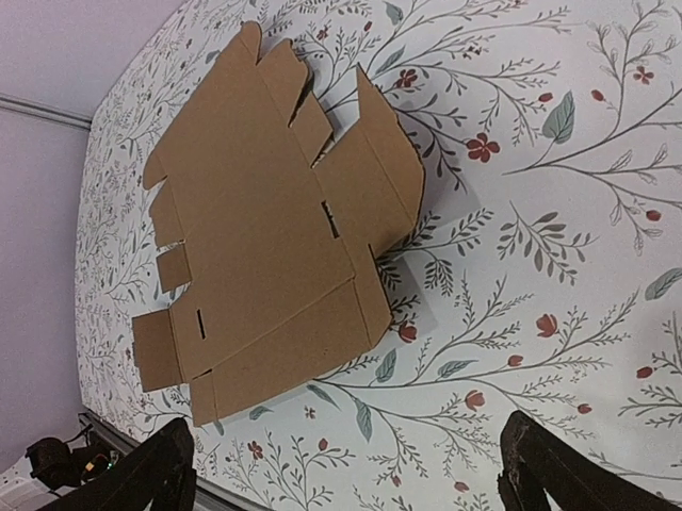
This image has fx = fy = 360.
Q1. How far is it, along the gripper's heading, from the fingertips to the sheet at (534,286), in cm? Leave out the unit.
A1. 8.4

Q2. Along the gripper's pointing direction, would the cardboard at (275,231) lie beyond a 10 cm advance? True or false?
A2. true

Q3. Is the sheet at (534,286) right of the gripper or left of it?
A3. right

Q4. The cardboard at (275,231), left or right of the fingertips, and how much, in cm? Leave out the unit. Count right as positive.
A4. -5.2

